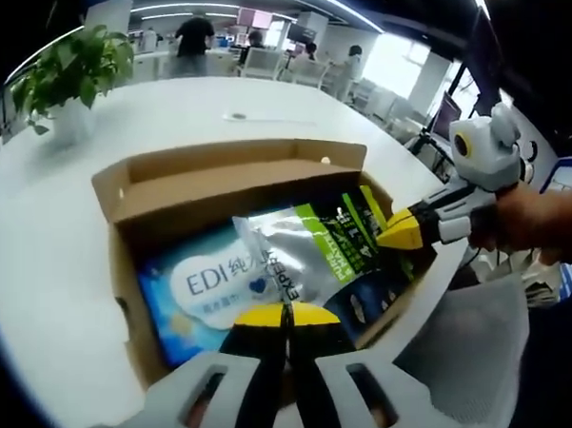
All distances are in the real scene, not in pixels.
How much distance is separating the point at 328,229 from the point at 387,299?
8.3 cm

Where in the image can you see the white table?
[52, 235]

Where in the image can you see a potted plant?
(71, 73)

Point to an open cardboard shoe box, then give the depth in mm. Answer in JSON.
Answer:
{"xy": [226, 162], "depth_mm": 306}

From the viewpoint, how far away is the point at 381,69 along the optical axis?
3.821m

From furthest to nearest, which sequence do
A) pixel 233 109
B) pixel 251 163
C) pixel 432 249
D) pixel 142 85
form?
pixel 142 85 → pixel 233 109 → pixel 251 163 → pixel 432 249

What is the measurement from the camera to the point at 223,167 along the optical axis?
293 millimetres

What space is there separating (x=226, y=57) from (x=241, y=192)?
10.001 feet

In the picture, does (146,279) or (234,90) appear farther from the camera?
(234,90)

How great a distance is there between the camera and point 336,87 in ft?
11.136

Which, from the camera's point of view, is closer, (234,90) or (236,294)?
(236,294)

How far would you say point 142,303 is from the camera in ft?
0.384

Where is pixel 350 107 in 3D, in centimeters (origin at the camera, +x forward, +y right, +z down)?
(412.9, 153.3, -255.0)

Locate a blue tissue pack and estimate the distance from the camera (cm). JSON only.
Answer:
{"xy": [200, 282], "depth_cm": 15.9}

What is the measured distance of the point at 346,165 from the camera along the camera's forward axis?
28.7 centimetres

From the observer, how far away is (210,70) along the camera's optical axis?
2.169 m

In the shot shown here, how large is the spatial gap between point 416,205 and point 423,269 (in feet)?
0.239

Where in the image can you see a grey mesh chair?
(471,321)

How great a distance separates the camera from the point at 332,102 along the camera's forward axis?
3.042ft

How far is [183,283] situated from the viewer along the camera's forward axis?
0.155m

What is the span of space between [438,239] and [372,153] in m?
0.492

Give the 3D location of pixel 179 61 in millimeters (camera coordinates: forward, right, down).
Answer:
(1755, -1384, -1971)
